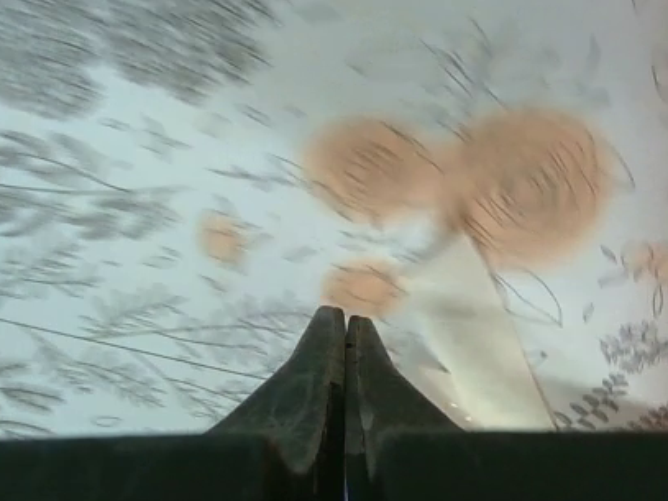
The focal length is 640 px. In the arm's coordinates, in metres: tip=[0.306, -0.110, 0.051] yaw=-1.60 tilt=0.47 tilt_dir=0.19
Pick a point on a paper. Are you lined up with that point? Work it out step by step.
Paper: pixel (158, 102)
Spot straight below the gripper: (364, 248)
Offset right in the picture ≈ -0.058 m
Offset up in the picture ≈ 0.042 m
Picture right, in the arm's axes = (cos(yaw), sin(yaw)) = (cos(-1.60), sin(-1.60)) = (-0.029, -1.000)
Picture up, in the arm's axes = (-sin(yaw), cos(yaw)) = (1.000, -0.029)
Move = offset right × picture right + offset up × picture up = -0.058 × (-0.029, -1.000) + 0.042 × (1.000, -0.029) = (0.044, 0.057) m
Goal = tip + move = (0.306, -0.110) + (0.044, 0.057) = (0.350, -0.053) m
Distance to move = √(0.044² + 0.057²) = 0.072 m
Lined up (within 0.02 m)? 0.072 ≥ 0.02, so no
